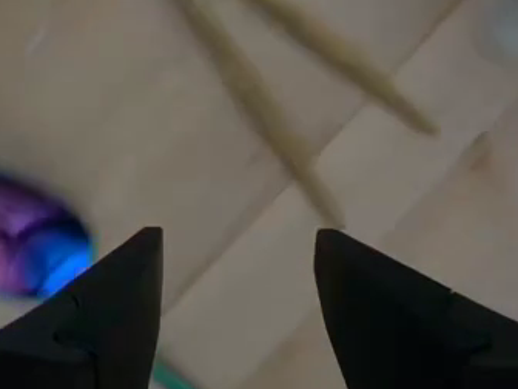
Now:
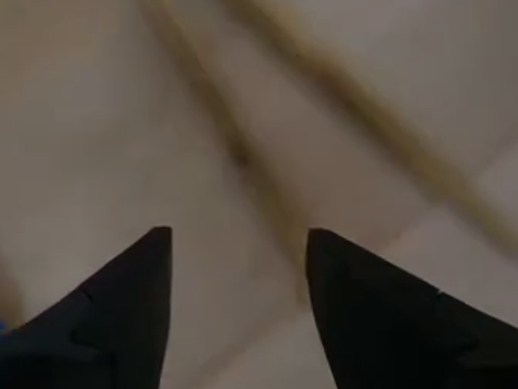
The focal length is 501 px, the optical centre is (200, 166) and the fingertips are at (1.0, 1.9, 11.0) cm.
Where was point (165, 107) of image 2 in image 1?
[181, 50]
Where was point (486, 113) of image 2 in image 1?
[395, 33]
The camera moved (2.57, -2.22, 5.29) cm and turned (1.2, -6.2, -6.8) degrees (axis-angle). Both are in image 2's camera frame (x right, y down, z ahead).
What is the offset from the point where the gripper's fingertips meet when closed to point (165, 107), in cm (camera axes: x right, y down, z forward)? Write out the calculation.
Match in image 1: (181, 50)
Lens distortion: small
Without the rotation = (181, 50) rotated by (-1.2, 6.2, 6.8) degrees = (248, 62)
Shift in x = 248 - 165 = 83 px
Pixels from centre = 248 - 200 = 48 px
Depth = (focal length * move right - pixels from centre * move ahead) / shift = (501 * 2.57 - 48 * 5.29) / 83 = (1287.57 - 253.92) / 83 = 1033.65 / 83 = 12.5 cm
Right of the camera = (x - centre x) * depth / focal length = (165 - 200) * 12.5 / 501 = -0.9 cm
Down from the camera = (y - centre y) * depth / focal length = (107 - 166) * 12.5 / 501 = -1.5 cm
From the fingertips = (right, down, depth) - fingertips = (-0.9, -1.5, 12.5) - (1.0, 1.9, 11.0) = (-1.9, -3.4, 1.5) cm
If I closed now, would that point be between the fingertips? no
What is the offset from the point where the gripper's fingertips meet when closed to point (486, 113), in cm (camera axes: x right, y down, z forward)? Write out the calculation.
Match in image 1: (395, 33)
Lens distortion: small
Without the rotation = (395, 33) rotated by (-1.2, 6.2, 6.8) degrees = (474, 66)
Shift in y = 66 - 113 = -47 px
Pixels from centre = 66 - 166 = -100 px
Depth = (focal length * move down - pixels from centre * move ahead) / shift = (501 * (-2.22) - (-100) * 5.29) / (-47) = (-1112.22 - (-529)) / (-47) = -583.22 / (-47) = 12.4 cm
Right of the camera = (x - centre x) * depth / focal length = (486 - 200) * 12.4 / 501 = 7.1 cm
Down from the camera = (y - centre y) * depth / focal length = (113 - 166) * 12.4 / 501 = -1.3 cm
From the fingertips = (right, down, depth) - fingertips = (7.1, -1.3, 12.4) - (1.0, 1.9, 11.0) = (6.1, -3.2, 1.4) cm
If I closed now, would that point be between the fingertips? no
